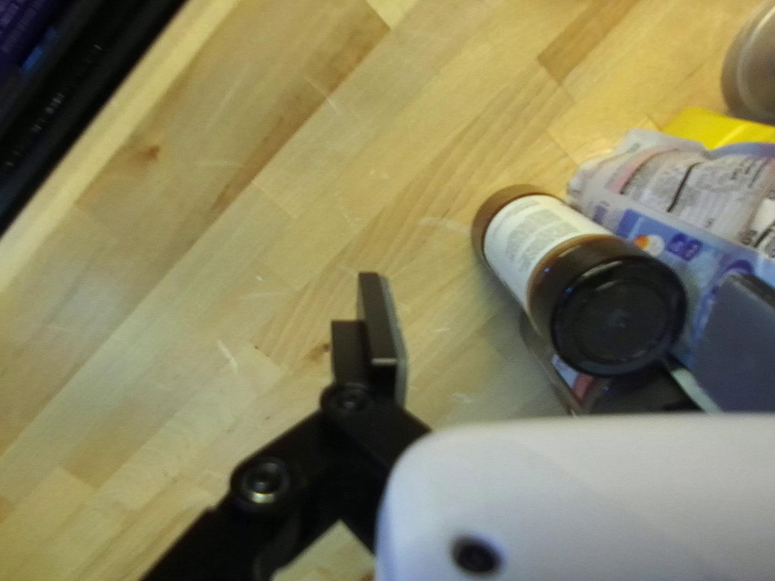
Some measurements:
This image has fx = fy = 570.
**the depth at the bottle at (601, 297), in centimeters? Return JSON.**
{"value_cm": 18}

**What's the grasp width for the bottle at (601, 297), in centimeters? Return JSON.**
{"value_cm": 4}

